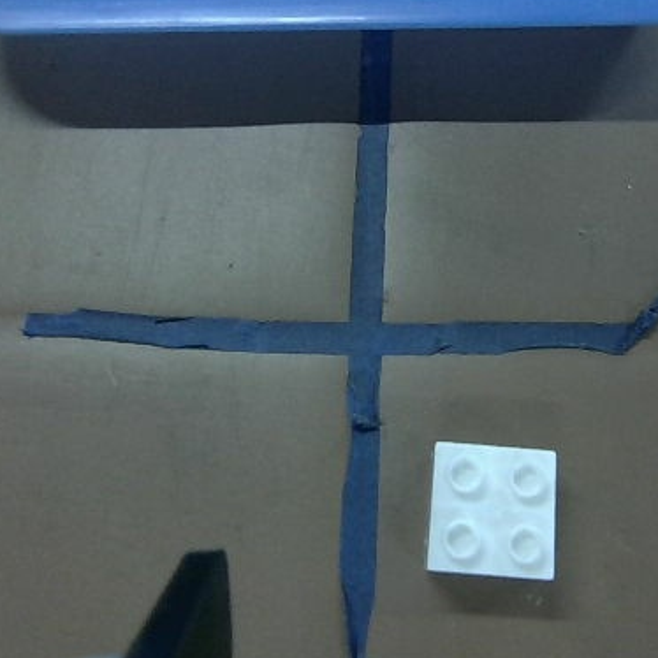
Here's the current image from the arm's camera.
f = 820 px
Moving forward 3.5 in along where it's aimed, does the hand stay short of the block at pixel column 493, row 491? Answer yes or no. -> No.
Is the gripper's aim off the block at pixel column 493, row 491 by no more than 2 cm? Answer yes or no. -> Yes.
